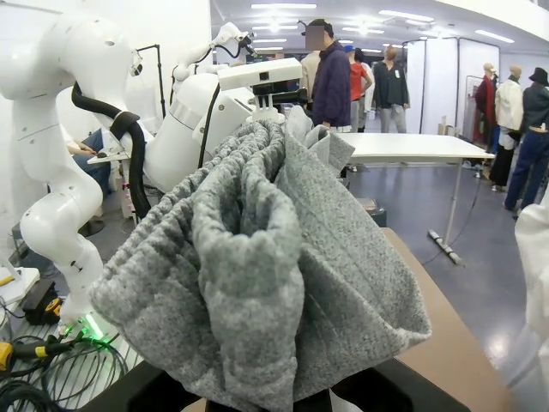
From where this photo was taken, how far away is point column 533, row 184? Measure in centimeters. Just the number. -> 235
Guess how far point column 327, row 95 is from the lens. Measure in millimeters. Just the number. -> 2278
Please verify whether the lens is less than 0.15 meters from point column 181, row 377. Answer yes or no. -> Yes.
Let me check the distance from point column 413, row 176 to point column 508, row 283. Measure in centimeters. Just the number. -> 226
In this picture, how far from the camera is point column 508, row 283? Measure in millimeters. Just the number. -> 1725
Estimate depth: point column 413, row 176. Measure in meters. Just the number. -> 3.75
